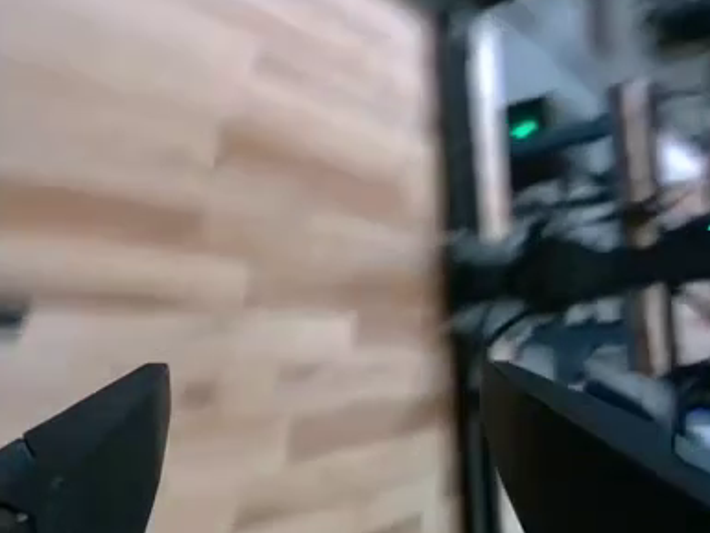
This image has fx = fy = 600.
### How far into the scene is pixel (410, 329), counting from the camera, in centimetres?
71.3

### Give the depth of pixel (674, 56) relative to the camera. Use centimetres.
564.1

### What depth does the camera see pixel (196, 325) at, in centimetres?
46.2

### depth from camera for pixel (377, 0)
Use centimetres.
71.9

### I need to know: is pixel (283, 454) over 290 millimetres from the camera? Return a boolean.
True

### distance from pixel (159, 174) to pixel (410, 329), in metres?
0.369

